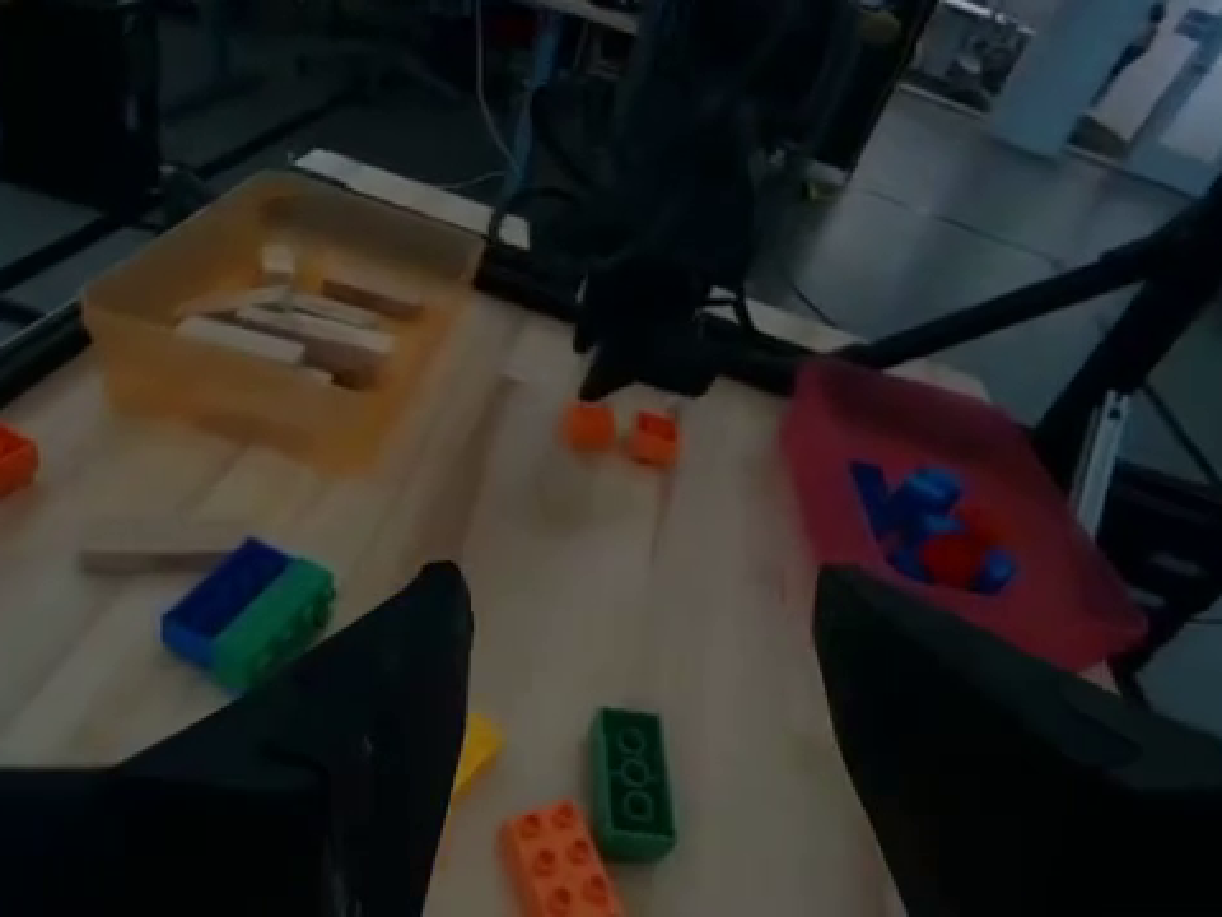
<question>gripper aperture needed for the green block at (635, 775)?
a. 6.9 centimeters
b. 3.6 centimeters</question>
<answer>b. 3.6 centimeters</answer>
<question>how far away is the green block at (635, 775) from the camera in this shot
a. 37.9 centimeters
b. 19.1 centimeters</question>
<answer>a. 37.9 centimeters</answer>
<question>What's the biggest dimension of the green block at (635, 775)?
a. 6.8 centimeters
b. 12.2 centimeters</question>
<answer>a. 6.8 centimeters</answer>
